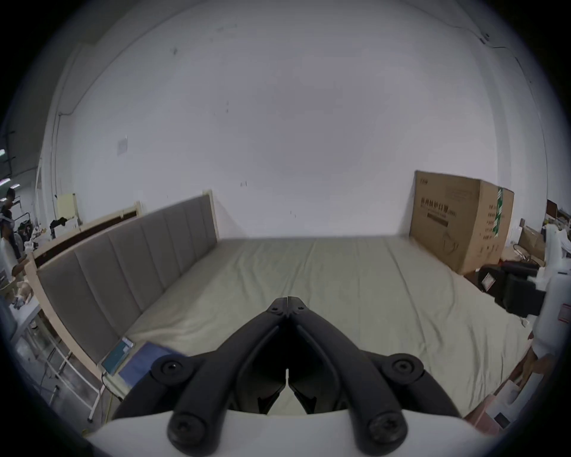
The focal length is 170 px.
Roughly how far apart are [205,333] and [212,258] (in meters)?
0.553

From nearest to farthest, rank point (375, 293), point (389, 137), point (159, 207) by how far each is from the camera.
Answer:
point (375, 293) < point (389, 137) < point (159, 207)

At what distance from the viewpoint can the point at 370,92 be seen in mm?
815

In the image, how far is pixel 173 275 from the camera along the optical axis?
0.702m

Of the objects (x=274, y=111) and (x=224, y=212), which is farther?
(x=224, y=212)

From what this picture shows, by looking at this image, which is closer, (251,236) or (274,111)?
(274,111)

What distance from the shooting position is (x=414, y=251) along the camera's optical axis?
843mm

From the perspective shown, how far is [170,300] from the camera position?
1.872 feet

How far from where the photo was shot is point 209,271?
2.631 ft

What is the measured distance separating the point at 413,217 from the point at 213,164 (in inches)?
60.20

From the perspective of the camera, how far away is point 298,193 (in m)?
1.107

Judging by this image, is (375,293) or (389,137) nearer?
(375,293)

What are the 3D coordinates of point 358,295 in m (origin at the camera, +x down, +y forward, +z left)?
(0.252, 0.579, -0.279)

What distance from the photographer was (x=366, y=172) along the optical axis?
1.015 meters

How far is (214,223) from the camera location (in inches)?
46.90

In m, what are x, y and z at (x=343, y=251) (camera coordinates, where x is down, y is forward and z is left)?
(0.128, 0.933, -0.335)

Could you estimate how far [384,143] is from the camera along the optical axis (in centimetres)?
93.0

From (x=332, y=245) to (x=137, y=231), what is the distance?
1032mm

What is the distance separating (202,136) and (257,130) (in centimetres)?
42.9

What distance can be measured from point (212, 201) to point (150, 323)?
916 millimetres

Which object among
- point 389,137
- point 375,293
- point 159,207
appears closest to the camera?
point 375,293

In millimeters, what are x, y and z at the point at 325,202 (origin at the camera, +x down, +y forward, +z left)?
(-181, 1109, -267)

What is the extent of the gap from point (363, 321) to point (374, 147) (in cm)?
104.1
